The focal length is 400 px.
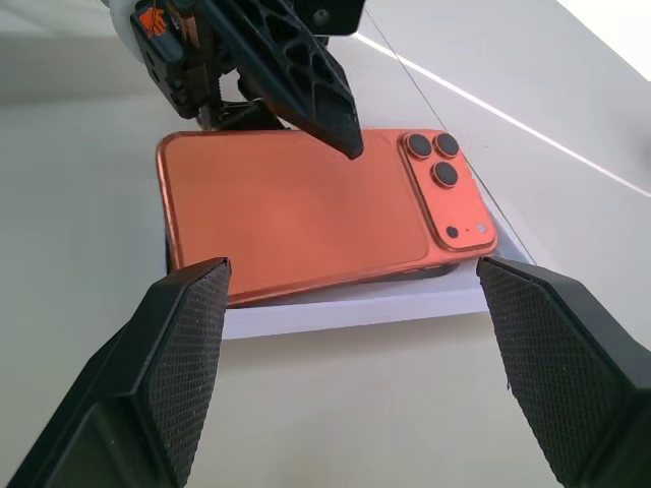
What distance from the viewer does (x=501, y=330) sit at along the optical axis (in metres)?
0.089

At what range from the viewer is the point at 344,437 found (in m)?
0.164

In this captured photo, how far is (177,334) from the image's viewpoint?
6.7 cm

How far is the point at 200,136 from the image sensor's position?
177 millimetres

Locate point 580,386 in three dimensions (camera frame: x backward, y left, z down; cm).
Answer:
(-6.3, -4.1, 2.3)

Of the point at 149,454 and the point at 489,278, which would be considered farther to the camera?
the point at 489,278

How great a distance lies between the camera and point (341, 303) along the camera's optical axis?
0.189 meters

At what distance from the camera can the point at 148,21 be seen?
15.0 centimetres

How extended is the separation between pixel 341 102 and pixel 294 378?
11.5cm

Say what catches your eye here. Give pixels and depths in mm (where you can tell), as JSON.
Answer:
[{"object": "phone", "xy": [306, 208]}, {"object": "white box", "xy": [356, 306], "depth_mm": 193}]

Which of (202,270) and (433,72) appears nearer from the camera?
(202,270)

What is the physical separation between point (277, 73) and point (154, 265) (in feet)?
0.369

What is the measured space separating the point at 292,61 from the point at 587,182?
0.342m

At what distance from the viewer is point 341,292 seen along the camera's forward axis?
0.650 feet

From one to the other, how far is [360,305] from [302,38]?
12.0cm

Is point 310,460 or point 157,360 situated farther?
point 310,460

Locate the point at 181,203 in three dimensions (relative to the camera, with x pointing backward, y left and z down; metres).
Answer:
(-0.163, 0.056, -0.016)

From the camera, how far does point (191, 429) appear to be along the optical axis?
7.1 cm
